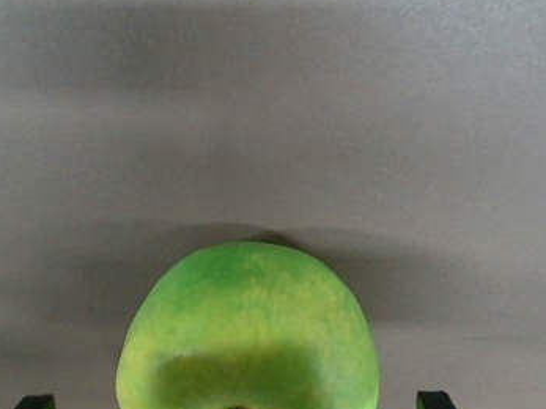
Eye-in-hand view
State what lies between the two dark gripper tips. A round green fruit-like object.
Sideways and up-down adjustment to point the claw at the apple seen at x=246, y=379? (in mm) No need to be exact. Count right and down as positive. 2, -6
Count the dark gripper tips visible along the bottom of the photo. There are two dark gripper tips.
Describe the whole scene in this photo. A round green fruit-like object with yellowish patches sits on a plain grey surface, partly cut off by the bottom of the photo. Two dark gripper tips show at the bottom, one on each side of it. Soft shadows fall across the surface.
